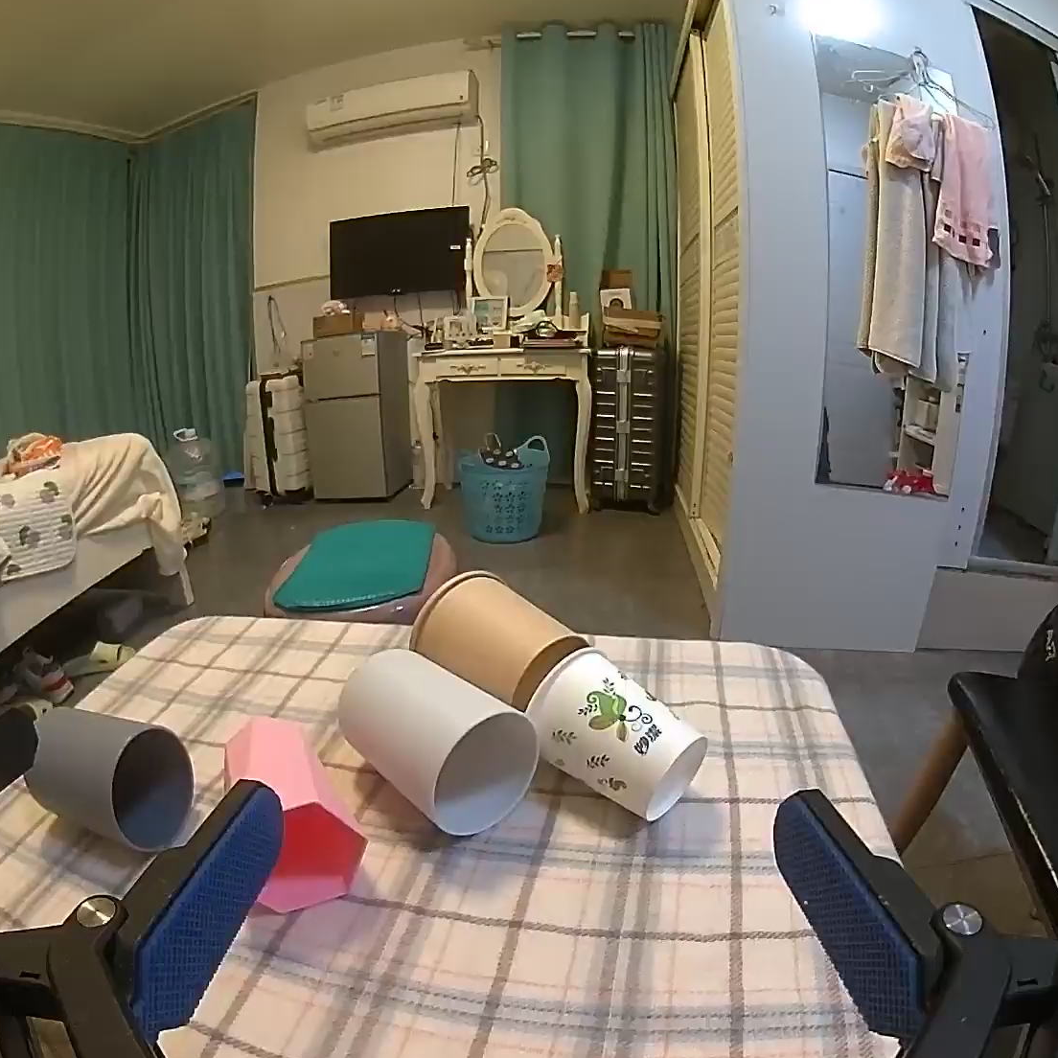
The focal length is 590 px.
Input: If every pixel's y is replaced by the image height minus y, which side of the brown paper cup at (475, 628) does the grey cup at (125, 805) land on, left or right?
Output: left
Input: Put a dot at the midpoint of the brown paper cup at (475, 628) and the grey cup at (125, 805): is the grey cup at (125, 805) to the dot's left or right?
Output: left
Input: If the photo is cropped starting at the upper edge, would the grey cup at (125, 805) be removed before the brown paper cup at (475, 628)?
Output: no
